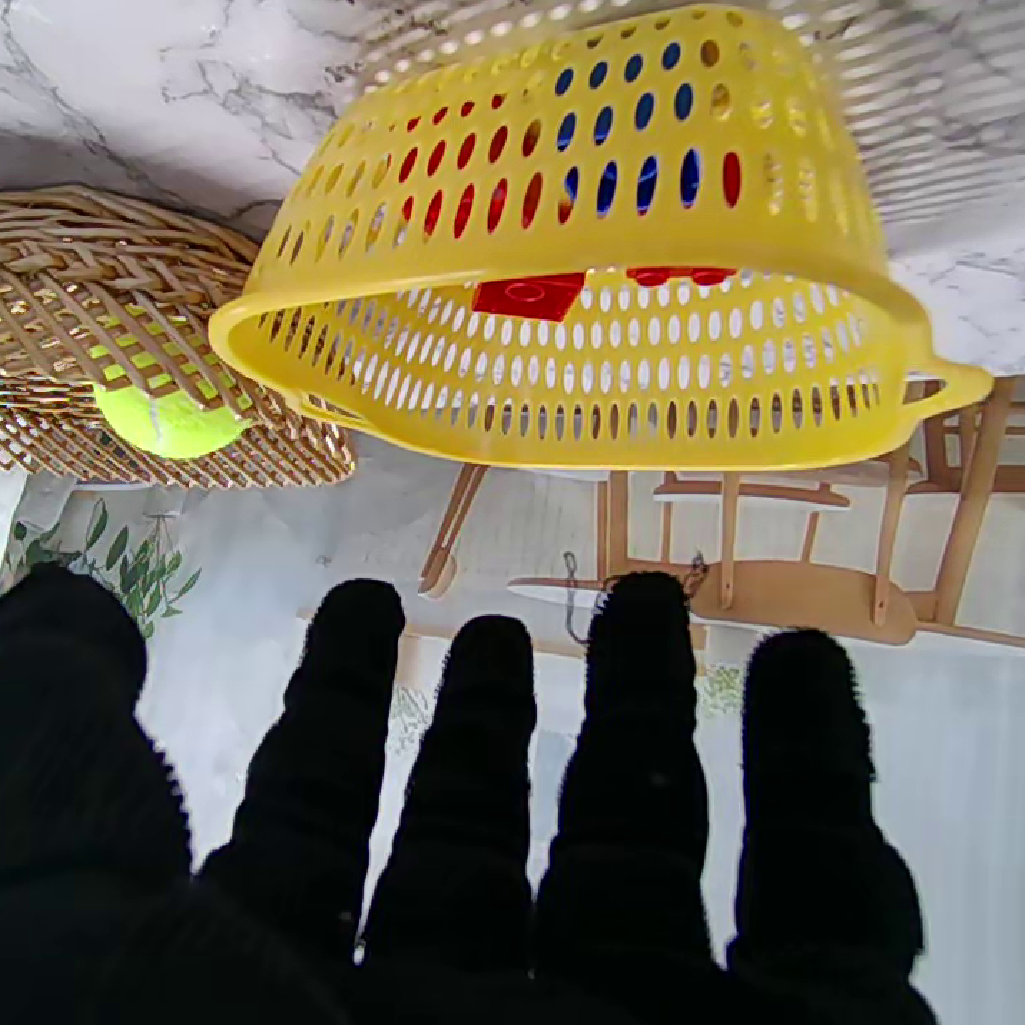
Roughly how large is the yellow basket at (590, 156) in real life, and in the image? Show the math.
Real span ≈ 15.0 cm
Edge pixels: (237, 366), (871, 207)
Span in pixels = √((871 - 237)² + (366 - 207)²) = 654 px
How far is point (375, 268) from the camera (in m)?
0.151
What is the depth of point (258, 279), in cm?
17.2
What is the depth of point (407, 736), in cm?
74.1
